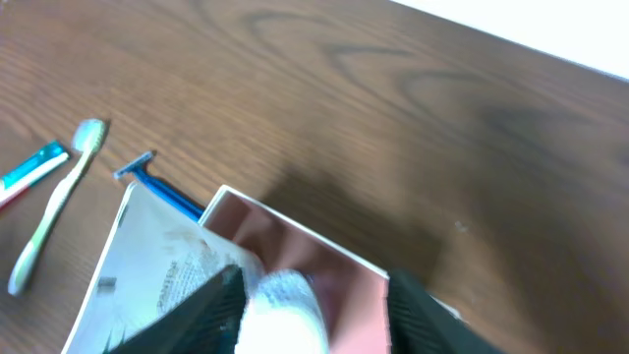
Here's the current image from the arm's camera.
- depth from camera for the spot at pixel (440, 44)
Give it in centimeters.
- 37.4 cm.
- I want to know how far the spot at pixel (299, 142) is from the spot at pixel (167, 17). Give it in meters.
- Approximately 0.245 m.
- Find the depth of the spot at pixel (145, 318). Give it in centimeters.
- It's roughly 13.0 cm from the lens.
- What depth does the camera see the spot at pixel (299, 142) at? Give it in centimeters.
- I'd estimate 34.7 cm.
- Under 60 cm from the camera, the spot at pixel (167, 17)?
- yep
